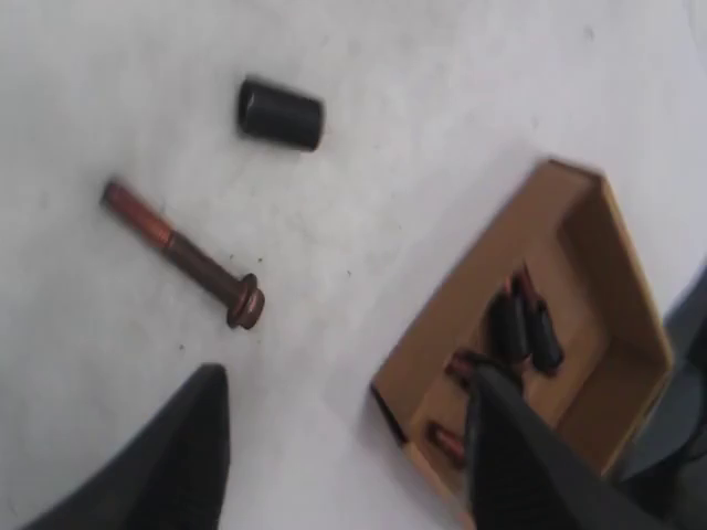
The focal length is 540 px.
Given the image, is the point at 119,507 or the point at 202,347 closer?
the point at 119,507

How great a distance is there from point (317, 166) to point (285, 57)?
1.80 inches

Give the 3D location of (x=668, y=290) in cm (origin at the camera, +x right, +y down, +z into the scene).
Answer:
(23.7, 3.6, 42.0)

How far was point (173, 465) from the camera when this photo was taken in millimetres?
87

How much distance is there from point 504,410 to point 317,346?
169 millimetres

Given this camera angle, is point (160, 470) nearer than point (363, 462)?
Yes

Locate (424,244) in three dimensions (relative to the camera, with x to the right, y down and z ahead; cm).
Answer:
(3.5, 0.1, 27.8)

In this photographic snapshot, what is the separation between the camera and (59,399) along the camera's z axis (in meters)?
0.218

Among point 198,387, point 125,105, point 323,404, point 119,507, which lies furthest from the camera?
point 323,404

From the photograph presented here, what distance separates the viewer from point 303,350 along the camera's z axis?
0.261m

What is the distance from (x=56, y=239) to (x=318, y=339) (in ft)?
0.392

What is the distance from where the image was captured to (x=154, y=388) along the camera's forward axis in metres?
0.237

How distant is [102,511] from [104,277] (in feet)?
0.494

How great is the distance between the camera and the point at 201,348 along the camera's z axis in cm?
23.9

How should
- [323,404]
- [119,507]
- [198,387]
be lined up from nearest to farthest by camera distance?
[119,507], [198,387], [323,404]

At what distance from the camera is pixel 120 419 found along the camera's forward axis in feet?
0.763

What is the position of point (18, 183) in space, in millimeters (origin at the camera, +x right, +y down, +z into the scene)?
(-111, -20, 185)

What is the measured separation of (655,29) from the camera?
0.315 m

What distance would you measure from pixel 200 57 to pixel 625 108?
0.249 metres

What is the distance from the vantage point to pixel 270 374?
25.8 centimetres

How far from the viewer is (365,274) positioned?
0.865 feet

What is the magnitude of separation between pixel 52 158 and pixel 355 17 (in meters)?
0.122

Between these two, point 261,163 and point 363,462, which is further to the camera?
point 363,462
